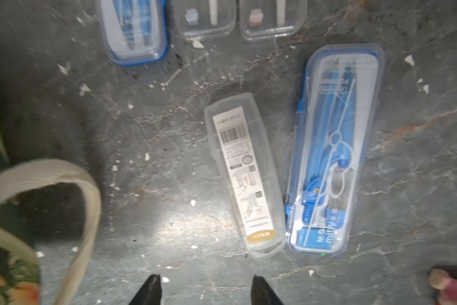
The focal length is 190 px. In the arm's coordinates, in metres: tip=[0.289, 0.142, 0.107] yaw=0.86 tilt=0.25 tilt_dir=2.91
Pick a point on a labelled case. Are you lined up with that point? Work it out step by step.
Labelled case: pixel (343, 68)
Spot straight below the gripper: (223, 202)
Offset right in the picture ≈ 0.088 m
Offset up in the picture ≈ 0.108 m
Picture right, in the arm's axes = (cos(yaw), sin(yaw)) = (cos(0.86), sin(0.86)) = (0.652, 0.758)
Picture up, in the arm's axes = (-sin(yaw), cos(yaw)) = (-0.758, 0.652)
Move = offset right × picture right + offset up × picture up = 0.088 × (0.652, 0.758) + 0.108 × (-0.758, 0.652) = (-0.024, 0.137) m
New position = tip + move = (0.289, 0.142) + (-0.024, 0.137) = (0.265, 0.279) m
Distance to move = √((-0.024)² + 0.137²) = 0.139 m
Lined up (within 0.02 m)? 0.139 ≥ 0.02, so no
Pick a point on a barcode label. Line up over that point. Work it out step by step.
Barcode label: pixel (237, 132)
Spot straight below the gripper: (223, 202)
Offset right in the picture ≈ 0.010 m
Offset up in the picture ≈ 0.063 m
Picture right, in the arm's axes = (cos(yaw), sin(yaw)) = (cos(0.86), sin(0.86)) = (0.652, 0.758)
Picture up, in the arm's axes = (-sin(yaw), cos(yaw)) = (-0.758, 0.652)
Move = offset right × picture right + offset up × picture up = 0.010 × (0.652, 0.758) + 0.063 × (-0.758, 0.652) = (-0.041, 0.049) m
New position = tip + move = (0.289, 0.142) + (-0.041, 0.049) = (0.248, 0.191) m
Distance to move = √((-0.041)² + 0.049²) = 0.064 m
Already lined up (within 0.02 m)? 0.064 ≥ 0.02, so no
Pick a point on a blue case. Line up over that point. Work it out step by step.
Blue case: pixel (132, 19)
Spot straight below the gripper: (223, 202)
Offset right in the picture ≈ -0.070 m
Offset up in the picture ≈ 0.141 m
Picture right, in the arm's axes = (cos(yaw), sin(yaw)) = (cos(0.86), sin(0.86)) = (0.652, 0.758)
Picture up, in the arm's axes = (-sin(yaw), cos(yaw)) = (-0.758, 0.652)
Move = offset right × picture right + offset up × picture up = -0.070 × (0.652, 0.758) + 0.141 × (-0.758, 0.652) = (-0.153, 0.039) m
New position = tip + move = (0.289, 0.142) + (-0.153, 0.039) = (0.136, 0.181) m
Distance to move = √((-0.153)² + 0.039²) = 0.158 m
Already lined up (within 0.02 m)? 0.158 ≥ 0.02, so no
